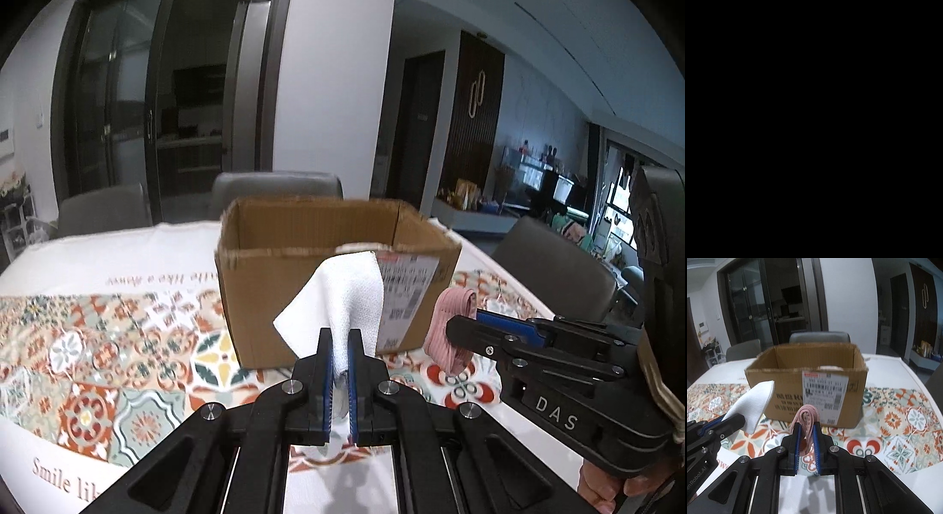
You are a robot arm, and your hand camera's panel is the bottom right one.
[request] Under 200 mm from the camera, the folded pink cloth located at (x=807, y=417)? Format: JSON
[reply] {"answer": true}
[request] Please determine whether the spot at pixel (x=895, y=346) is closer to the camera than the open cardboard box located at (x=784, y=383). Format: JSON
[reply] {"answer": false}
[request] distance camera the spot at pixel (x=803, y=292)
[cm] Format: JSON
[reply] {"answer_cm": 126.0}
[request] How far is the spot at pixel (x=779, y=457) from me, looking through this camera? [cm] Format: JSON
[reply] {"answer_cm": 6.5}
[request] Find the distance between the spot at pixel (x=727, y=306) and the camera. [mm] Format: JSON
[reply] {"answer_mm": 1236}
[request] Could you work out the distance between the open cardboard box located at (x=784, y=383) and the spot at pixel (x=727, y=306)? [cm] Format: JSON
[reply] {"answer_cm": 211.5}
